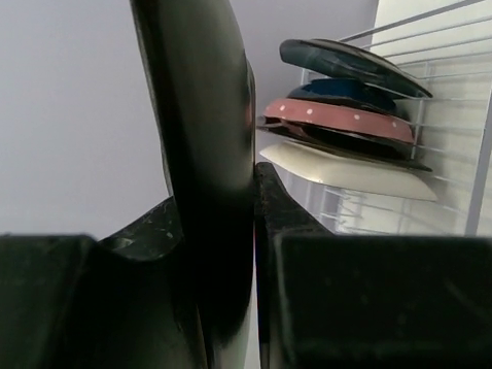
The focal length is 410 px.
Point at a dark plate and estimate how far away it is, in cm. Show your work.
Position in the image: (334, 59)
Edges: (283, 42), (428, 90)
Apparent size = sqrt((428 - 283)**2 + (90 - 42)**2) = 153 px
Real size ~ 17.5 cm
Distance = focal length * real size / apparent size = 410 * 17.5 / 153 = 46.9 cm
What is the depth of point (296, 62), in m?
0.555
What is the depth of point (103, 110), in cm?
57.2
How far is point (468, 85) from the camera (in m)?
0.456
